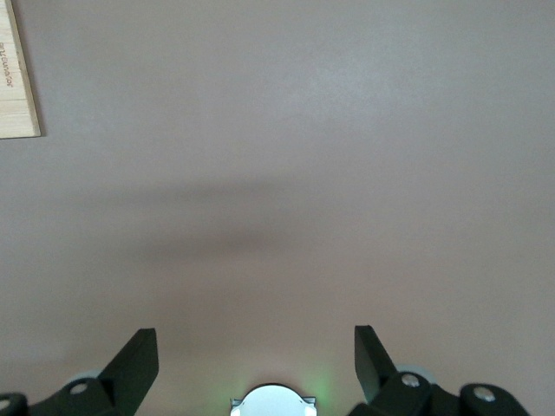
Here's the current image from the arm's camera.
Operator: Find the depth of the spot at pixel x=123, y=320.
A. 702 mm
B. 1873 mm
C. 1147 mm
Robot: A
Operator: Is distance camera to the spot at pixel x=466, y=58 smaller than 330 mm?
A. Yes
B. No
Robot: B
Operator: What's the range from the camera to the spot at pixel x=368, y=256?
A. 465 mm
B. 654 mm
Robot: B
